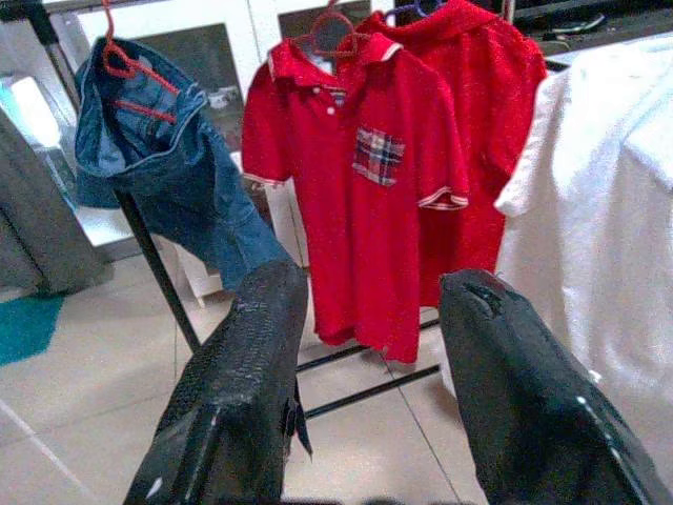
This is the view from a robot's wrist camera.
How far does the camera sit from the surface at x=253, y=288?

8.3 centimeters

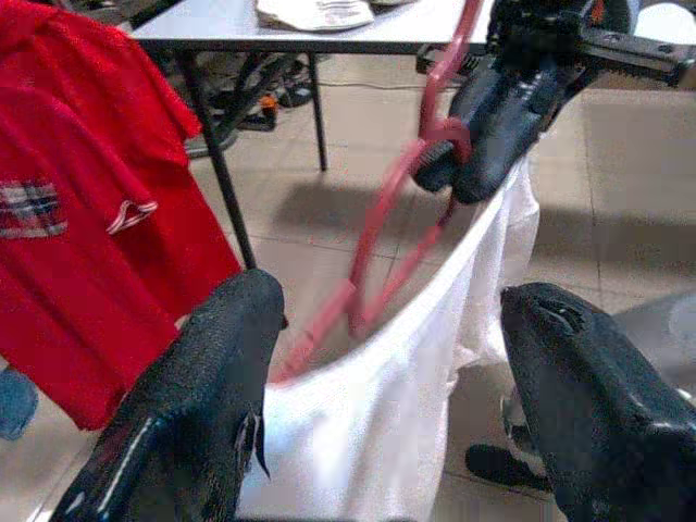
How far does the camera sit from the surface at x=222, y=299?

8.3 centimeters

